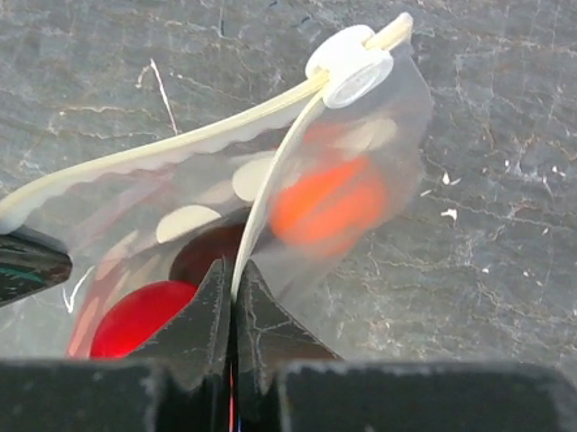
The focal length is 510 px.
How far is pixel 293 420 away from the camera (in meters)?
0.035

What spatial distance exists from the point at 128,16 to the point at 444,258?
0.306 meters

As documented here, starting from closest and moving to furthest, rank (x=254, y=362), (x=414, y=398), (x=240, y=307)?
(x=414, y=398), (x=254, y=362), (x=240, y=307)

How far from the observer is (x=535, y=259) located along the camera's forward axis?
36.8cm

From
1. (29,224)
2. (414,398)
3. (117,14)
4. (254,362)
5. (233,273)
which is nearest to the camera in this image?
(414,398)

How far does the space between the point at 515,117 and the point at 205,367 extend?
35.4cm

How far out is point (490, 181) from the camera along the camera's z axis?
371mm

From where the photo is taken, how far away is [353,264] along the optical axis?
0.378 metres

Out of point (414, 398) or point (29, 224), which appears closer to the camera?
point (414, 398)

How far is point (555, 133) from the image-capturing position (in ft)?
1.207

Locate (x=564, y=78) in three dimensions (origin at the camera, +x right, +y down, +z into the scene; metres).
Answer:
(0.191, -0.095, 0.368)

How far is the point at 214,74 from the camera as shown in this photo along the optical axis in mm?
387

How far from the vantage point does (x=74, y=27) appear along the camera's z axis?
397 millimetres

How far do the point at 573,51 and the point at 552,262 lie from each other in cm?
14.7

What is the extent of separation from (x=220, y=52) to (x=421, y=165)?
0.173 metres

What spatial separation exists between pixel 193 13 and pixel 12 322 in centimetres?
29.0

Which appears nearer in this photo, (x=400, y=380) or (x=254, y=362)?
(x=400, y=380)

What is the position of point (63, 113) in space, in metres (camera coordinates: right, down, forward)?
(-0.184, -0.083, 0.398)

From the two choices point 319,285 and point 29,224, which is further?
point 319,285

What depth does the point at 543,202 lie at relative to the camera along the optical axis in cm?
36.8

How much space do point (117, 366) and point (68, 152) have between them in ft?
1.326

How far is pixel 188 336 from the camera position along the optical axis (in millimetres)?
88

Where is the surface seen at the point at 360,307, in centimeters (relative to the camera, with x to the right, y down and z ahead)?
(5.1, 6.7, 37.8)
